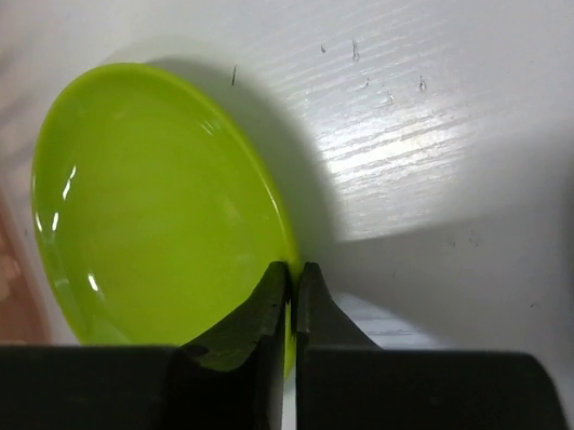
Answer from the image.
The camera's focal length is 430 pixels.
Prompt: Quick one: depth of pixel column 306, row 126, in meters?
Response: around 0.140 meters

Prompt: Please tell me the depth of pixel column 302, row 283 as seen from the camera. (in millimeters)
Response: around 121 millimeters

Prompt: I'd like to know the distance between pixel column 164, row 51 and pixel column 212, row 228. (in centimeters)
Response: around 7.0 centimeters

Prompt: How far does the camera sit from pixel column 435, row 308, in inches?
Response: around 5.1 inches

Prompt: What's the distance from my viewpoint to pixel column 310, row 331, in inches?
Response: around 3.4 inches

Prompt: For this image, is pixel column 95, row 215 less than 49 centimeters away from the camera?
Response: yep

